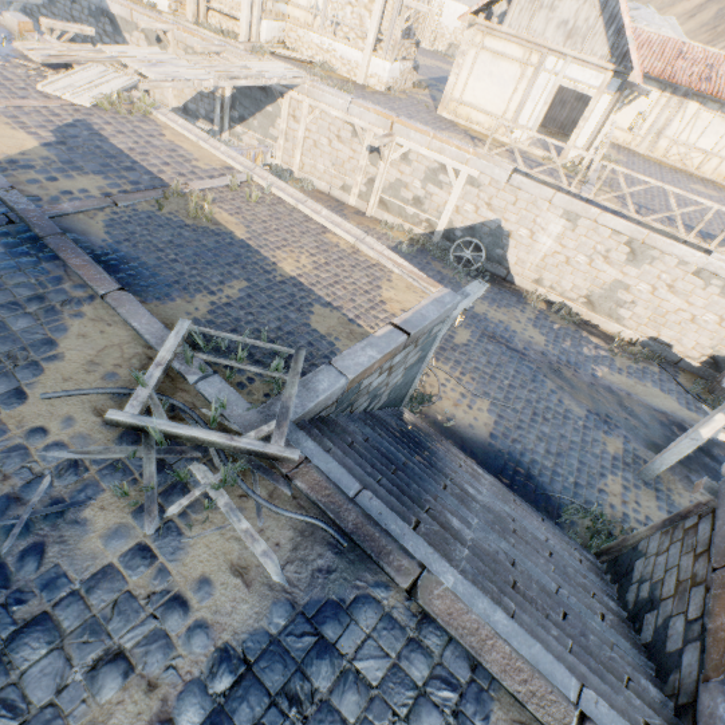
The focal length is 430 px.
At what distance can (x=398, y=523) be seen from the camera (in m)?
4.02

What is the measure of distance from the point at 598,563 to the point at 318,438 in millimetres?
6232

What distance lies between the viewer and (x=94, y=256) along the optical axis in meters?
5.56

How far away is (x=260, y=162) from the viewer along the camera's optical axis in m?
10.4

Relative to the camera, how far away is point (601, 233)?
13476mm

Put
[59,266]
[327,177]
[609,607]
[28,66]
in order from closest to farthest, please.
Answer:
1. [59,266]
2. [609,607]
3. [28,66]
4. [327,177]

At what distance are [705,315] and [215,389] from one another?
15.0 m

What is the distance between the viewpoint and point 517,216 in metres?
14.3

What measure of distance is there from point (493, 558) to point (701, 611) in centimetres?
227

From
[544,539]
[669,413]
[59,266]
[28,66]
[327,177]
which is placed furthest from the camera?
[327,177]

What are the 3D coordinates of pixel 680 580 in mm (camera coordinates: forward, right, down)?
(5569, 3925, 2700)

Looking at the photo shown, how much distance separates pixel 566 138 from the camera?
1999cm

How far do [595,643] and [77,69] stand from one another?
1427 centimetres

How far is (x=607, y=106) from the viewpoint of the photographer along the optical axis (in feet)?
47.7

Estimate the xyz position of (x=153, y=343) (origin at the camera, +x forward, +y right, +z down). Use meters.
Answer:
(4.67, -2.34, -0.22)

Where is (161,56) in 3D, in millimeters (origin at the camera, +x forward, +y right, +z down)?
(11991, -5841, -8869)

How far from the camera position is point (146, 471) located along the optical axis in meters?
3.67

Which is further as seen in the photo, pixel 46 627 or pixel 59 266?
pixel 59 266

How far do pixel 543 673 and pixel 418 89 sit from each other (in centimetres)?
2221

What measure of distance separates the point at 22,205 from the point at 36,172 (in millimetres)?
1234

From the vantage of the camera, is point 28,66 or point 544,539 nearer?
point 544,539

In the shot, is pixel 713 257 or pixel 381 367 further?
pixel 713 257

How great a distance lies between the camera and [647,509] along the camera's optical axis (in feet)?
31.4
